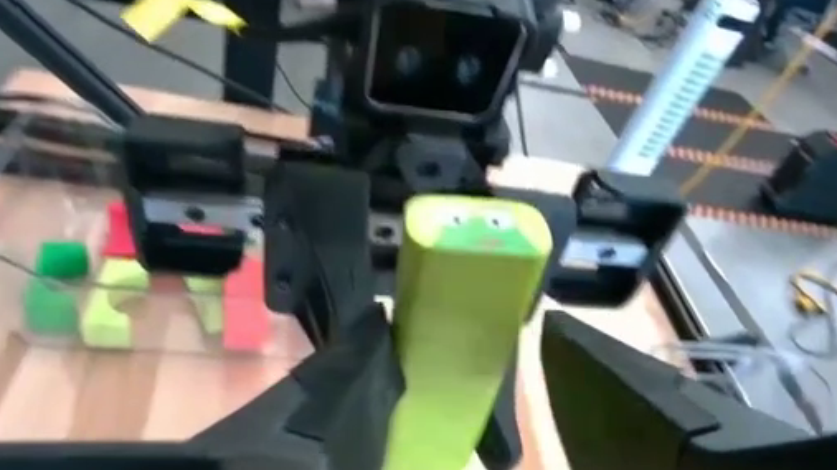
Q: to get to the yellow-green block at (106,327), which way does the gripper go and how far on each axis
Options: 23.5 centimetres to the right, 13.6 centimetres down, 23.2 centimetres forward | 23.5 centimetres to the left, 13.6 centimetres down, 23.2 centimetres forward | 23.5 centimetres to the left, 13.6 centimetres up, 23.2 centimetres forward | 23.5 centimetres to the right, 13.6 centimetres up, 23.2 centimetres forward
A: 23.5 centimetres to the left, 13.6 centimetres down, 23.2 centimetres forward
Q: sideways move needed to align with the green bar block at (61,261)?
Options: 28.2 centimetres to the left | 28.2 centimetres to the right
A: 28.2 centimetres to the left
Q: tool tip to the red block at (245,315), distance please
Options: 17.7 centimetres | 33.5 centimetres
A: 33.5 centimetres
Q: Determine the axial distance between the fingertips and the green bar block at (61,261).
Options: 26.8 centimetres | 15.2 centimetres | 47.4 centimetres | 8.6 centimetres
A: 26.8 centimetres
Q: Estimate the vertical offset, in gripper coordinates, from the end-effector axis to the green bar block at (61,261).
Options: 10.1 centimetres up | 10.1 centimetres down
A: 10.1 centimetres down
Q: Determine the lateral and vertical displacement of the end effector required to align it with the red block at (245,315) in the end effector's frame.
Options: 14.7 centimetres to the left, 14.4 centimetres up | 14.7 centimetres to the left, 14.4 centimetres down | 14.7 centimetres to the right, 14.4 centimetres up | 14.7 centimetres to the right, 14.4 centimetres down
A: 14.7 centimetres to the left, 14.4 centimetres down
